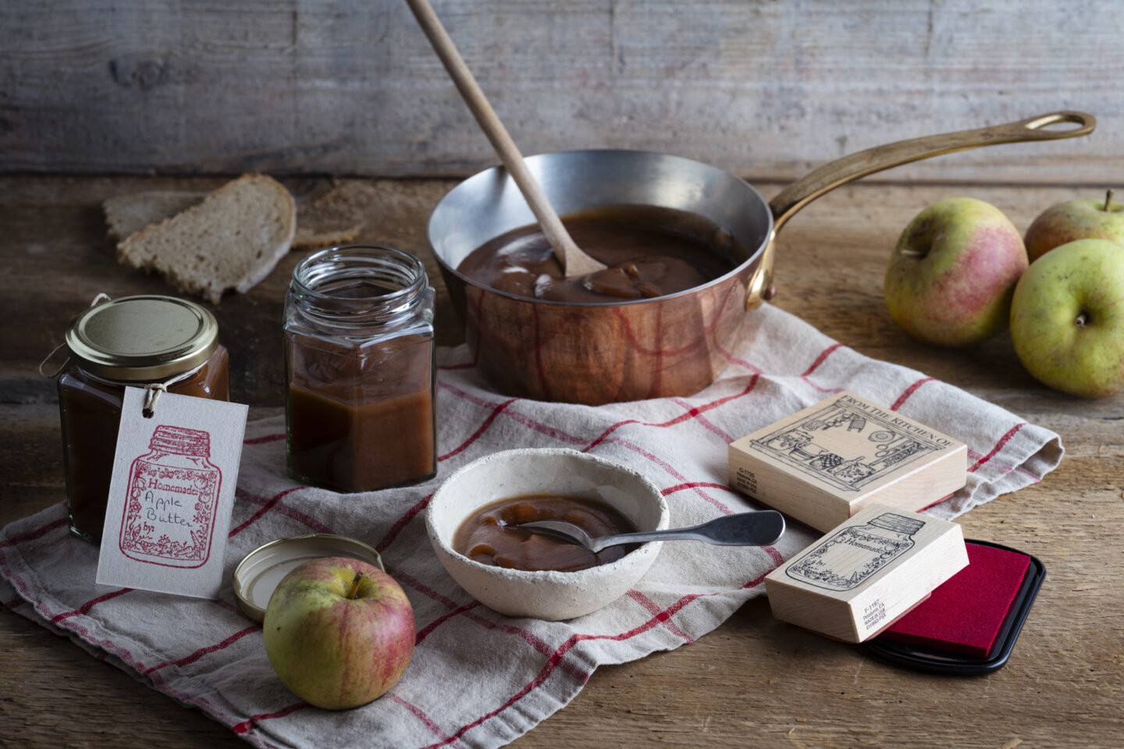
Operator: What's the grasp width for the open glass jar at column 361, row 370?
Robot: about 68 millimetres
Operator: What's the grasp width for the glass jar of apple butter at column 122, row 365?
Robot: about 73 millimetres
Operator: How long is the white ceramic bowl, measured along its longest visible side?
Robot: about 103 millimetres
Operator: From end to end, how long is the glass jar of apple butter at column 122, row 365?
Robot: about 110 millimetres
